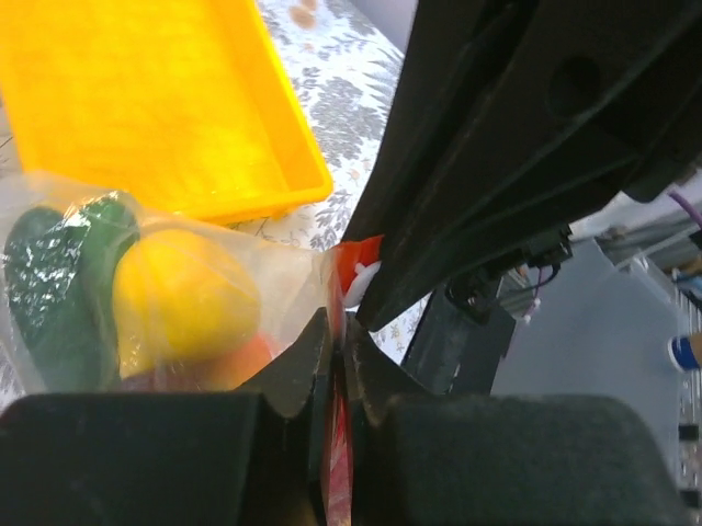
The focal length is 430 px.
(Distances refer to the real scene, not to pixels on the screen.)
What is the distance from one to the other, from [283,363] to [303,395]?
0.063 ft

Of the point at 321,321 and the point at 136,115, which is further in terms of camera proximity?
the point at 136,115

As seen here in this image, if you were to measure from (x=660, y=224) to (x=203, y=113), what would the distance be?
0.734 m

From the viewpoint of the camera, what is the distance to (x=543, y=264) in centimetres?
49.6

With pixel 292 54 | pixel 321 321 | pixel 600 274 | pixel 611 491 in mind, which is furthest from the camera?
pixel 600 274

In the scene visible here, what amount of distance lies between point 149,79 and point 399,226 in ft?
1.410

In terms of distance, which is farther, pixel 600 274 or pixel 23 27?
pixel 600 274

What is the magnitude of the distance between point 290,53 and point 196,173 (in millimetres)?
238

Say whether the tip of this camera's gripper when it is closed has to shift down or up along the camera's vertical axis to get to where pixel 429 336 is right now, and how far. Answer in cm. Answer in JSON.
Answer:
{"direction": "down", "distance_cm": 6.3}

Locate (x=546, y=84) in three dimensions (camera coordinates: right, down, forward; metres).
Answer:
(0.033, -0.030, 0.069)

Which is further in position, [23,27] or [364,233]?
[23,27]

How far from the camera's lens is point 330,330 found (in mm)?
118

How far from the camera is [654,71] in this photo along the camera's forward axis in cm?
7.8

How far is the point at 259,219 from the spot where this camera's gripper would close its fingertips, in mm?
311

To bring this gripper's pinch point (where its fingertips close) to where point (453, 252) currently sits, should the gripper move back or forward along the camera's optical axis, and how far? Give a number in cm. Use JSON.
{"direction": "back", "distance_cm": 3.5}

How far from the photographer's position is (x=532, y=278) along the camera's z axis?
632mm

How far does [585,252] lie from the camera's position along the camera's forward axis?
2.425 ft

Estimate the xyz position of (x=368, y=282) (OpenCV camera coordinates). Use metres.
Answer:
(0.007, 0.004, 0.111)

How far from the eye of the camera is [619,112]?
0.089 m

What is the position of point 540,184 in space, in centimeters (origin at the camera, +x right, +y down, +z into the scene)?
(4.4, -1.8, 9.5)

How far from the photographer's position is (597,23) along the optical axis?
0.061 meters

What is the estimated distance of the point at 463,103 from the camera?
0.279ft

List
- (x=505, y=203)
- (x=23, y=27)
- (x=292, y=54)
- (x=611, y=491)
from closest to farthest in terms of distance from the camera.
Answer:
1. (x=611, y=491)
2. (x=505, y=203)
3. (x=23, y=27)
4. (x=292, y=54)

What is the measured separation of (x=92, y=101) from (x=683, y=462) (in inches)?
36.91

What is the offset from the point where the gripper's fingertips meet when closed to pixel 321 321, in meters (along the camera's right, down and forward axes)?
(-0.005, -0.002, -0.023)

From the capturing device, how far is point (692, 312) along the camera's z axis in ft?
2.822

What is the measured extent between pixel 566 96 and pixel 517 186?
2.9 centimetres
